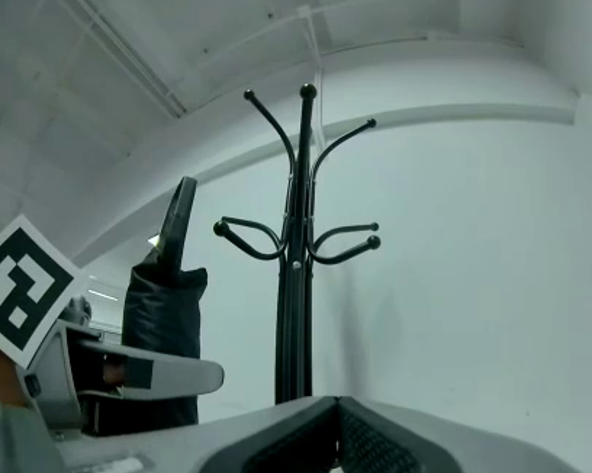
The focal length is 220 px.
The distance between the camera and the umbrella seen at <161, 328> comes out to 15.8 cm.
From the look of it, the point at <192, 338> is 17.6 cm from the camera.
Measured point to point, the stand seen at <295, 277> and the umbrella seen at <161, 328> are 21.6 cm apart.
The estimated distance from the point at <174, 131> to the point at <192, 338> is 271.7 cm.
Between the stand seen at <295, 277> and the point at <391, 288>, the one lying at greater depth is the point at <391, 288>.
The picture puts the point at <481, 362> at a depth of 37.0 cm.
